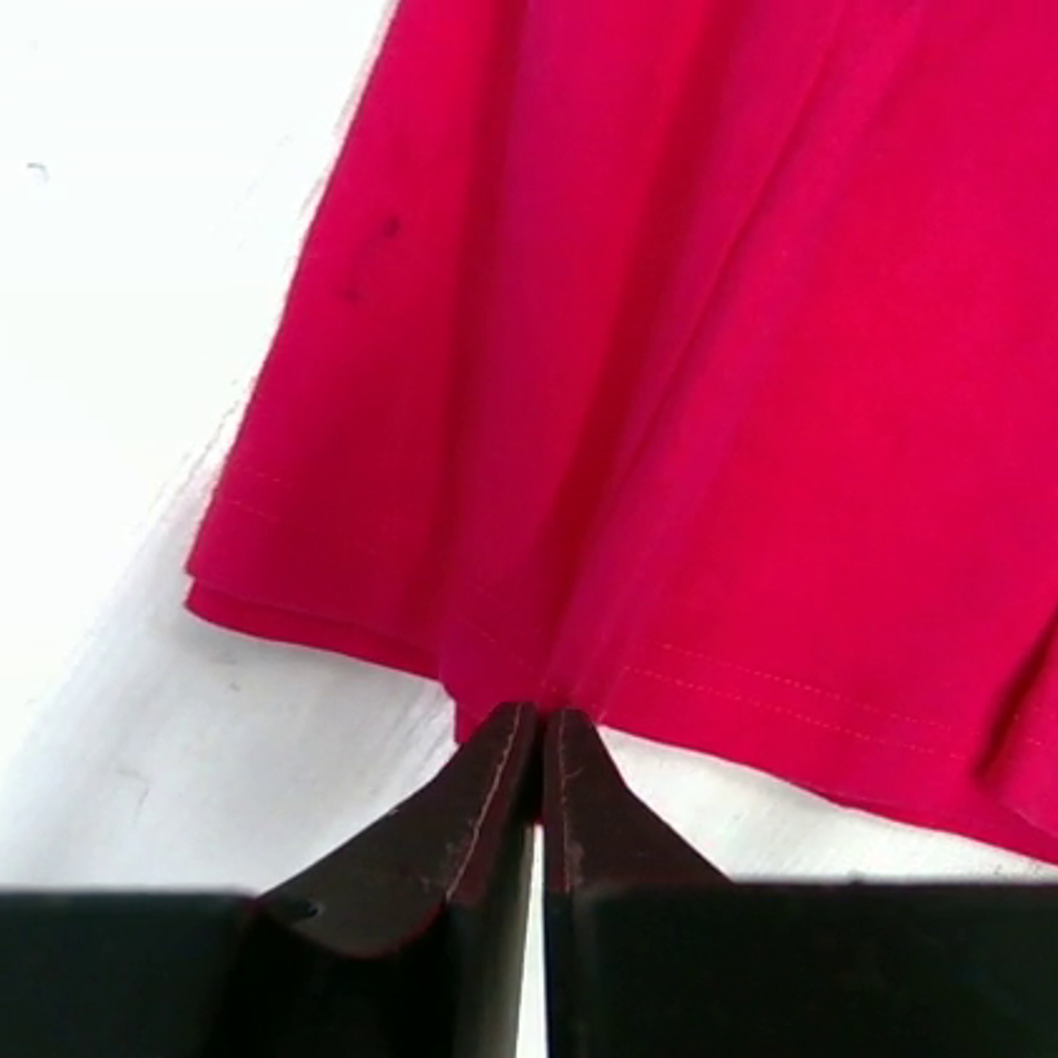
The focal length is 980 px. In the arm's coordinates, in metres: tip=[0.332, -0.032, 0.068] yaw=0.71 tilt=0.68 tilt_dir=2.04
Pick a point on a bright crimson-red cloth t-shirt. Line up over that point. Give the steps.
Bright crimson-red cloth t-shirt: pixel (853, 399)
Spot straight below the gripper: (510, 657)
Gap right in the picture ≈ 0.069 m
Gap up in the picture ≈ 0.048 m
Picture right, in the arm's axes = (cos(yaw), sin(yaw)) = (cos(0.71), sin(0.71)) = (0.758, 0.652)
Picture up, in the arm's axes = (-sin(yaw), cos(yaw)) = (-0.652, 0.758)
Move = gap right · picture right + gap up · picture up = 0.069 · (0.758, 0.652) + 0.048 · (-0.652, 0.758) = (0.021, 0.081) m
Target = tip + move = (0.332, -0.032) + (0.021, 0.081) = (0.353, 0.049) m
Length of the move = √(0.021² + 0.081²) = 0.084 m
Lined up to begin with (within 0.02 m)? 0.084 ≥ 0.02, so no
